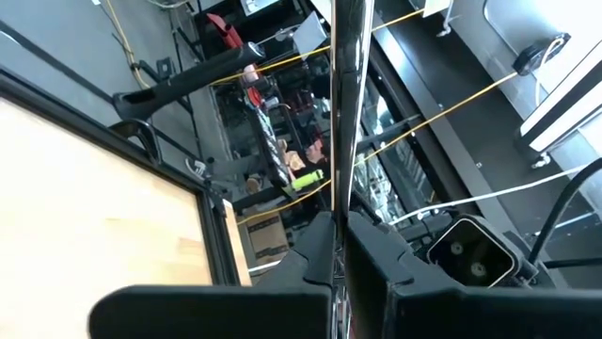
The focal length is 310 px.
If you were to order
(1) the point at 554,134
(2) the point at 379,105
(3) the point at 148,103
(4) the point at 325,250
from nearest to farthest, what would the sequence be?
(4) the point at 325,250 < (1) the point at 554,134 < (3) the point at 148,103 < (2) the point at 379,105

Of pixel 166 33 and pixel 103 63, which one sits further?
pixel 166 33

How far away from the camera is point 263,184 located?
262.4 cm

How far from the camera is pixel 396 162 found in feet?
10.325

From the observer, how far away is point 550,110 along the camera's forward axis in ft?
3.731

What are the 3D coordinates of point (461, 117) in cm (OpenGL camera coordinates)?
(141.5, 49.8, -272.2)

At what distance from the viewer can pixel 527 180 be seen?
2380 millimetres

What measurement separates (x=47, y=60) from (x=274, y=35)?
2942mm

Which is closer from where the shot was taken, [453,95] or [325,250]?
[325,250]

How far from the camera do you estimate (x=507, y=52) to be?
239.0 cm

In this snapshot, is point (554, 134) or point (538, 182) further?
point (538, 182)

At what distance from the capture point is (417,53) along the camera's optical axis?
307.3cm

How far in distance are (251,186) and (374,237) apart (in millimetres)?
2670

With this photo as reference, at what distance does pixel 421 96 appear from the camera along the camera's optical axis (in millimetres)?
2931

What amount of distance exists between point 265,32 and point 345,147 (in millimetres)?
4492

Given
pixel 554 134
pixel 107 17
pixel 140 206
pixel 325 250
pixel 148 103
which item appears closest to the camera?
pixel 325 250

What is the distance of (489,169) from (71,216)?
111.40 inches

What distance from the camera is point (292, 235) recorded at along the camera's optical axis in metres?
2.903

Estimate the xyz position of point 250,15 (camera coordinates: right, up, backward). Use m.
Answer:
(-0.700, 2.066, -3.985)

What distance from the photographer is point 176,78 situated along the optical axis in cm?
216.0

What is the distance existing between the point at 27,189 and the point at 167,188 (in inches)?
9.70

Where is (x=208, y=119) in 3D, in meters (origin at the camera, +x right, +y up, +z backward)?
(-1.209, 0.678, -3.851)

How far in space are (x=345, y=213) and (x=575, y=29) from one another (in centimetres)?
243.4
